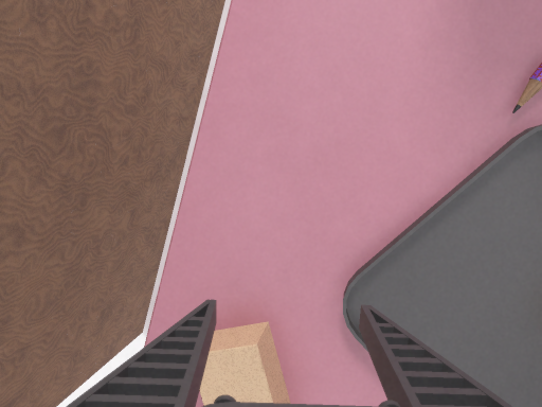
The box at x=244, y=367 is at a depth of 9.6in.
The distance between the lens and the surface at x=502, y=389 is 9.6in.
The box at x=244, y=367 and the surface at x=502, y=389 sit about 6.5in from each other.
The picture puts the surface at x=187, y=209 at a depth of 10.8in.
Looking through the camera, the surface at x=507, y=188 is about 8.9in away.
The camera sees the surface at x=416, y=217 at a depth of 9.6in.
Relative to the camera, the surface at x=464, y=204 sits at a depth of 9.2in.
Measured from the camera, the surface at x=268, y=16 is 9.7in away.
